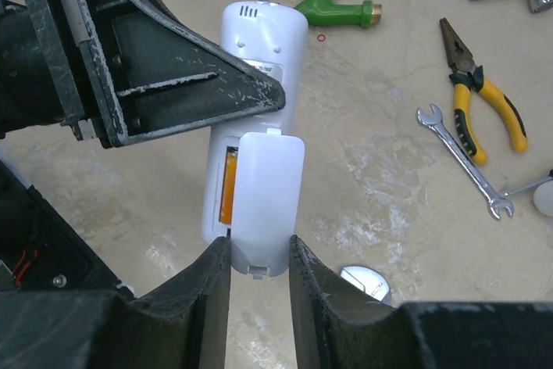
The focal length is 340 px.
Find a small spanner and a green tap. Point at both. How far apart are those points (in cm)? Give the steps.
Small spanner: at (430, 122), depth ~ 34.9 cm
Green tap: at (324, 13), depth ~ 36.8 cm
Difference in the image plane ~ 16.2 cm
Depth difference = 36.8 - 34.9 = 1.9 cm
Straight-line distance = sqrt(difference in the image plane**2 + depth difference**2) = sqrt(16.2**2 + 1.9**2) = 16.3 cm
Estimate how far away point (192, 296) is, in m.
0.081
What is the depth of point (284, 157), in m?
0.136
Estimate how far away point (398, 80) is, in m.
0.365
